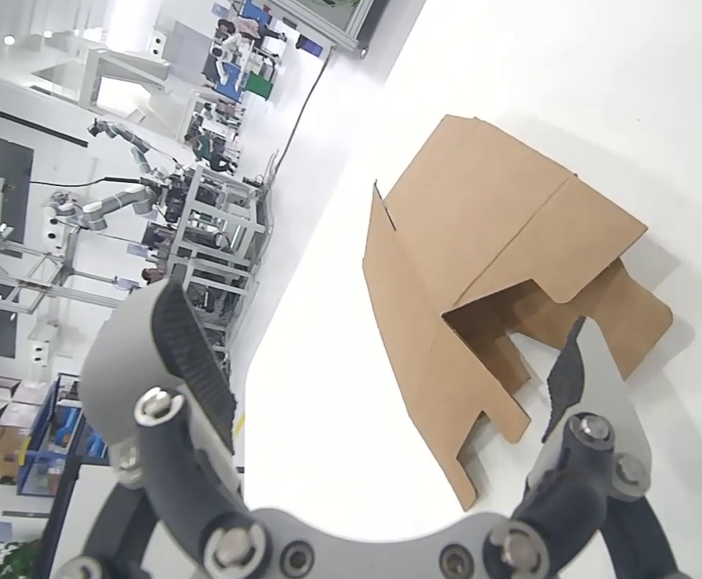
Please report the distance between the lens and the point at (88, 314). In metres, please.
5.49 m

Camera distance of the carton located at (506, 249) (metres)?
0.16 m

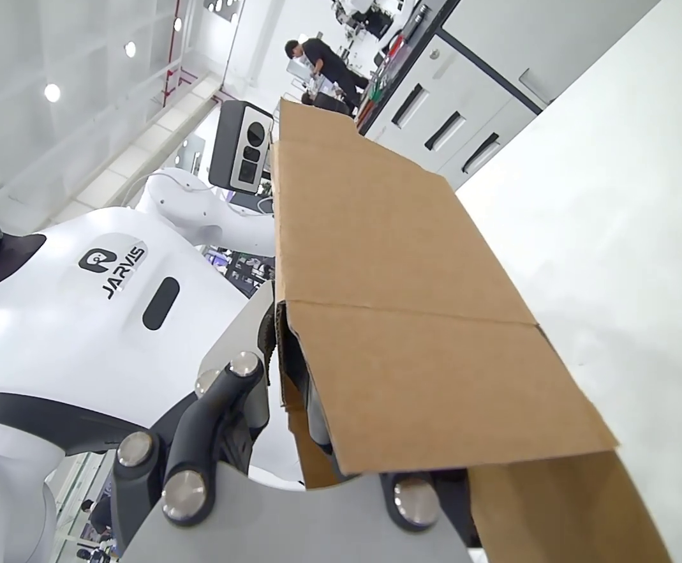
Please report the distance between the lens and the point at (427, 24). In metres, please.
0.76 m

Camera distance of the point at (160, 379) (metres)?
0.29 m

